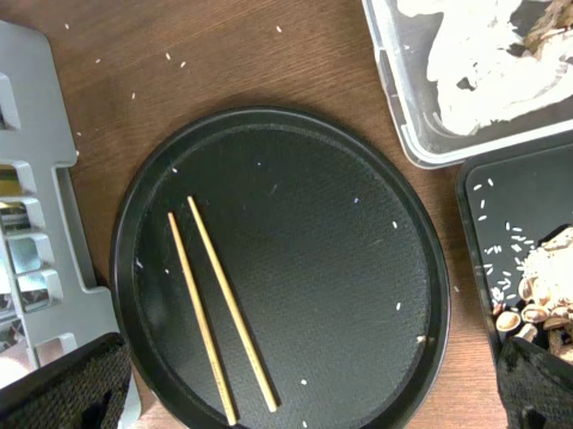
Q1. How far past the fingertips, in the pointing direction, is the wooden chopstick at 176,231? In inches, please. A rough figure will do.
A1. about 12 in

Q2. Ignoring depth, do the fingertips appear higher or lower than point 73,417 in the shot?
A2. higher

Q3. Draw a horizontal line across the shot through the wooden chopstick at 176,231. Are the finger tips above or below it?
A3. below

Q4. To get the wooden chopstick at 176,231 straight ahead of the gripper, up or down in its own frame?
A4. down

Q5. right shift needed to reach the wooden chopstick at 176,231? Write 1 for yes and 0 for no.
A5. 0

